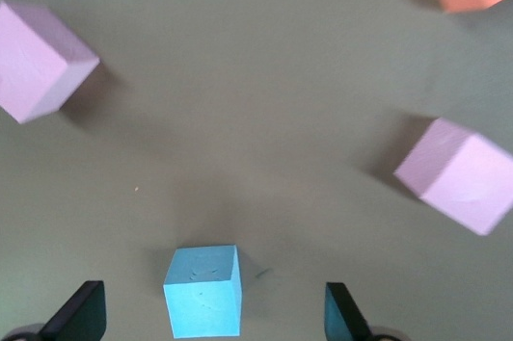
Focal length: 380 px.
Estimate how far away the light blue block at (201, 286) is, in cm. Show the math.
True size ≈ 8.1 cm
Opposite edges: (200, 247), (204, 336)
Size in pixels = √((204 - 200)² + (336 - 247)²) = 89 px
Distance from the camera = focal length · true size / size in pixels = 380 · 8.1 / 89 = 34.6 cm
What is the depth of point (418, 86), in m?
0.316
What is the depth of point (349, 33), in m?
0.306
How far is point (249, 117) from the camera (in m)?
0.331
